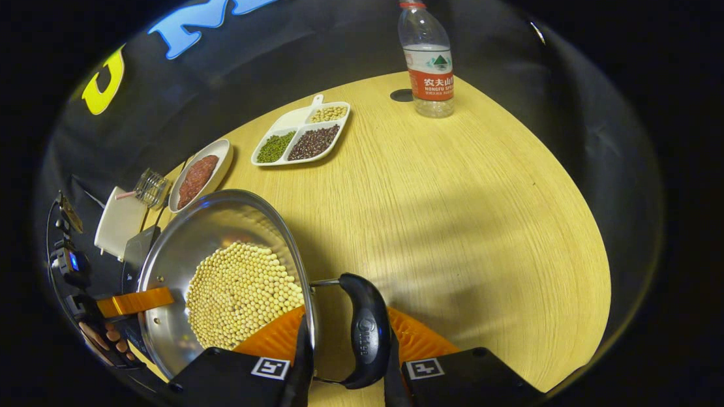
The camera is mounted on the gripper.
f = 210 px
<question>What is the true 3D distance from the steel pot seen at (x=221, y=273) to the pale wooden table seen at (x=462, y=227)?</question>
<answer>~10.8 inches</answer>
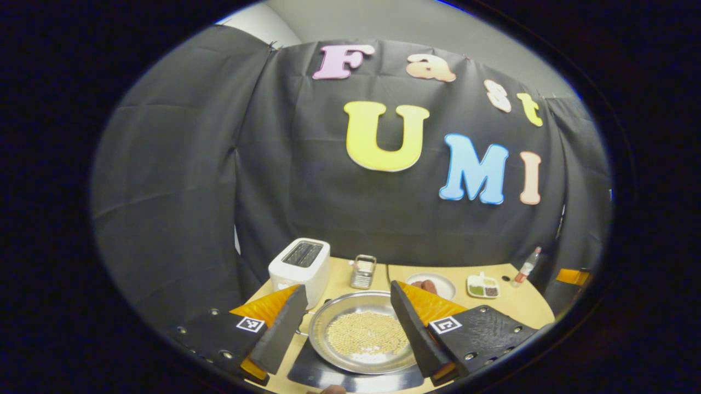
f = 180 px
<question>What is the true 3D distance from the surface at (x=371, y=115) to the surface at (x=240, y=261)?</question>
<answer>~41.6 inches</answer>
